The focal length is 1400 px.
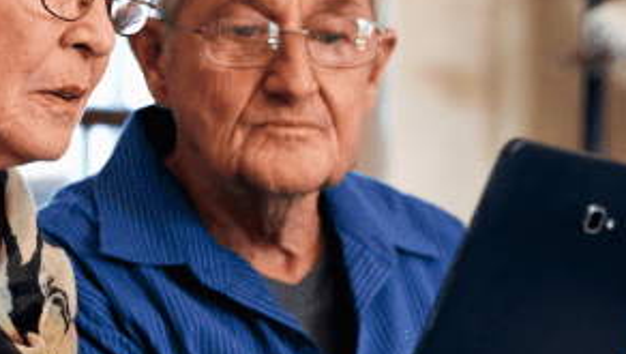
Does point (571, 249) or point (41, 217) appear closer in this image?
point (571, 249)

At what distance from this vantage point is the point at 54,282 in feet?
4.30

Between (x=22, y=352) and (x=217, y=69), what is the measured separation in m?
0.52

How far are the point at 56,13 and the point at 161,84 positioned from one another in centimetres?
49

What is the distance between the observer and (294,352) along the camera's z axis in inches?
59.4

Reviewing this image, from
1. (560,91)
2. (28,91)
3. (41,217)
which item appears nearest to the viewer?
(28,91)

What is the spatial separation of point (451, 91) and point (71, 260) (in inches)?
77.8

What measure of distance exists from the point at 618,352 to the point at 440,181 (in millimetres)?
2223

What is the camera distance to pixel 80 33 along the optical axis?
1202 millimetres

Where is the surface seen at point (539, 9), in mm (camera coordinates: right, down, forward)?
(549, -409, 3528)

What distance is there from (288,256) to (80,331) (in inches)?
12.2

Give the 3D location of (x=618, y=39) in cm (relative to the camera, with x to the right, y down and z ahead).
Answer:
(64, -29, 306)

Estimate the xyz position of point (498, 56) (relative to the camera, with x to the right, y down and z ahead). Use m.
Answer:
(0.44, -0.29, 3.46)

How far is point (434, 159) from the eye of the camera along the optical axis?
3320 millimetres

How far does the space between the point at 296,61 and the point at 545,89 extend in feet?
6.75

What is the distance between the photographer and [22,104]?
118 cm

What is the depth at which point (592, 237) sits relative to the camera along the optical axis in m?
1.00

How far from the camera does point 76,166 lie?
9.31ft

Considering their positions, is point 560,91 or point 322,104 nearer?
point 322,104

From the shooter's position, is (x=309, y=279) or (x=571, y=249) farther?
(x=309, y=279)

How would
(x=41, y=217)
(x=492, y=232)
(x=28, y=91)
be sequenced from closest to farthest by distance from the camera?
(x=492, y=232) → (x=28, y=91) → (x=41, y=217)

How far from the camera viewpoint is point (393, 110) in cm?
325

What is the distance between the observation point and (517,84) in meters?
3.50
